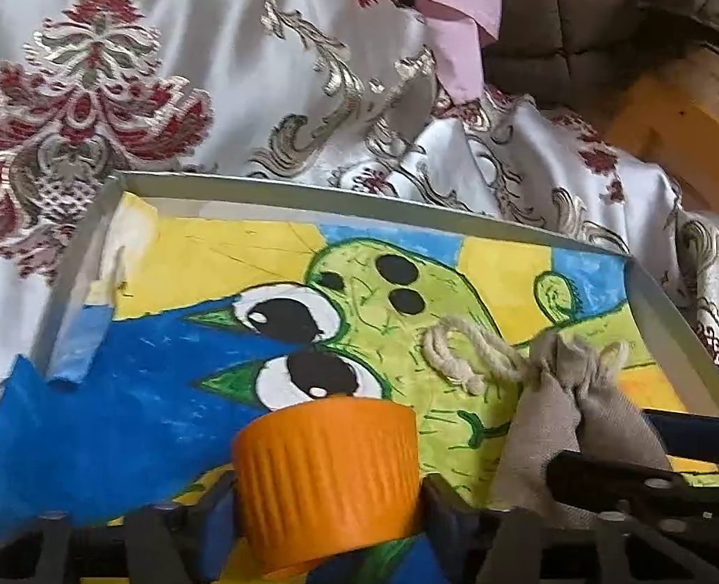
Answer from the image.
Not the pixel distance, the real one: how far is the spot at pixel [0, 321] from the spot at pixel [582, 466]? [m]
0.246 metres.
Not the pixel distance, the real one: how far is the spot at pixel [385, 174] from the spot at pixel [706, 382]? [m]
0.254 metres.
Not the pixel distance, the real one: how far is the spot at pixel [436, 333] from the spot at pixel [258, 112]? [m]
0.170 metres.
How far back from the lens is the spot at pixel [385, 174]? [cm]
35.1 centimetres.
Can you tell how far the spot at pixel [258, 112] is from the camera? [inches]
11.9 inches.
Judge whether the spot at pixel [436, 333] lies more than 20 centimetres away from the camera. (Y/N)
Y.
